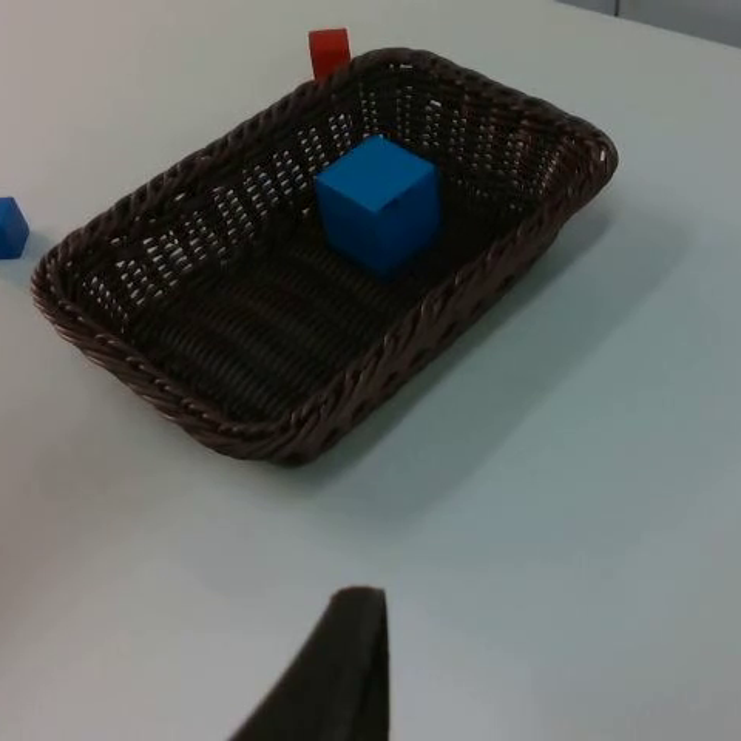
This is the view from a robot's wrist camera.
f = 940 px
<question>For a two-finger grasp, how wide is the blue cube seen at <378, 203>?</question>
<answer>3.1 inches.</answer>
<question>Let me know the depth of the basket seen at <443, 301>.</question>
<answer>18.1 inches.</answer>
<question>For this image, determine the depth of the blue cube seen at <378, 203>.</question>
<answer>19.9 inches.</answer>
